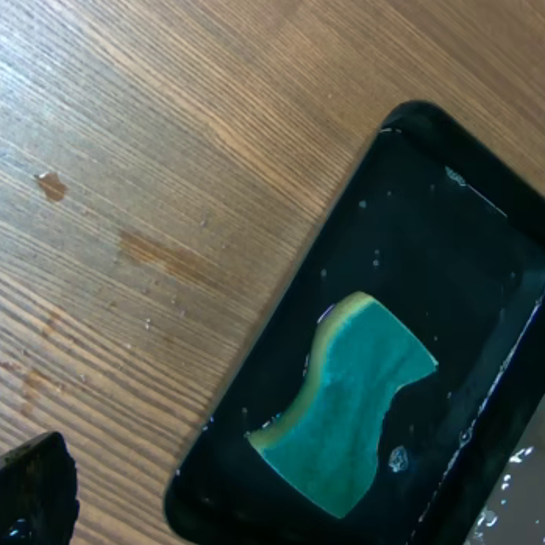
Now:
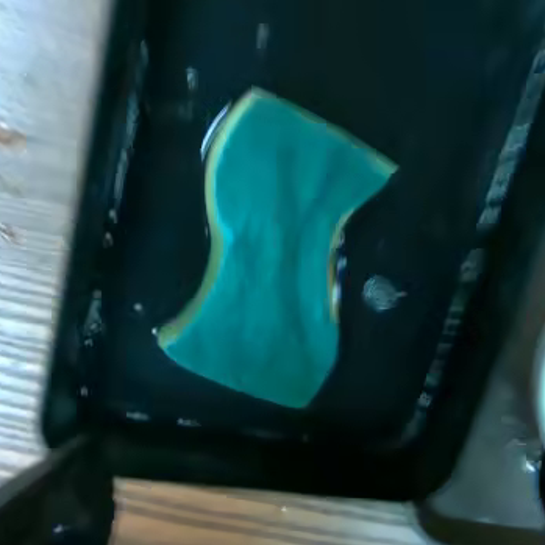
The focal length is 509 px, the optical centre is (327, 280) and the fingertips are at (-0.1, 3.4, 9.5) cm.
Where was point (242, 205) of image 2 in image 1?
[347, 364]
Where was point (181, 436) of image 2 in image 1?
[234, 524]
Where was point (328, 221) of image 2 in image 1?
[393, 388]
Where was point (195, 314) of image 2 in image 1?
[288, 431]
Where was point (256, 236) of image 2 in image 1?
[349, 387]
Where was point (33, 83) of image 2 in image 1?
[228, 252]
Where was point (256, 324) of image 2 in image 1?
[332, 447]
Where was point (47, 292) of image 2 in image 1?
[178, 388]
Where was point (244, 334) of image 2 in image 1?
[321, 453]
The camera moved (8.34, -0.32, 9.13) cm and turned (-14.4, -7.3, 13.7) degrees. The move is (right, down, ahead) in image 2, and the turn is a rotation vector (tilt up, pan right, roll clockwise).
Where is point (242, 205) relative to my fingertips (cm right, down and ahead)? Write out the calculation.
Same point in image 1: (347, 364)
Lens distortion: small
Corrected for the turn = (347, 364) rotated by (14.4, 7.3, -13.7) degrees = (416, 222)
Disparity in x = 416 − 242 = 174 px
Pixels from centre = 416 − 327 = 89 px
Depth = (focal length × move right − pixels from centre × move ahead) ÷ disparity = (509 × 8.34 − 89 × 9.13) ÷ 174 = (4245.06 − 812.57) ÷ 174 = 3432.49 ÷ 174 = 19.7 cm
Right of the camera = (x − centre x) × depth ÷ focal length = (242 − 327) × 19.7 ÷ 509 = -3.3 cm
Down from the camera = (y − centre y) × depth ÷ focal length = (205 − 280) × 19.7 ÷ 509 = -2.9 cm
From the fingertips = (right, down, depth) − fingertips = (-3.3, -2.9, 19.7) − (-0.1, 3.4, 9.5) = (-3.2, -6.3, 10.2) cm
Between the fingers? no
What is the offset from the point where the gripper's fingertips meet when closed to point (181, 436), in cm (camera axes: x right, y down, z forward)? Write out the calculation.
Same point in image 1: (234, 524)
Lens distortion: small
Corrected for the turn = (234, 524) rotated by (14.4, 7.3, -13.7) degrees = (345, 386)
Disparity in x = 345 − 181 = 164 px
Pixels from centre = 345 − 327 = 18 px
Depth = (focal length × move right − pixels from centre × move ahead) ÷ disparity = (509 × 8.34 − 18 × 9.13) ÷ 164 = (4245.06 − 164.34) ÷ 164 = 4080.72 ÷ 164 = 24.9 cm
Right of the camera = (x − centre x) × depth ÷ focal length = (181 − 327) × 24.9 ÷ 509 = -7.1 cm
Down from the camera = (y − centre y) × depth ÷ focal length = (436 − 280) × 24.9 ÷ 509 = 7.6 cm
From the fingertips = (right, down, depth) − fingertips = (-7.1, 7.6, 24.9) − (-0.1, 3.4, 9.5) = (-7.0, 4.2, 15.4) cm
Between the fingers? no
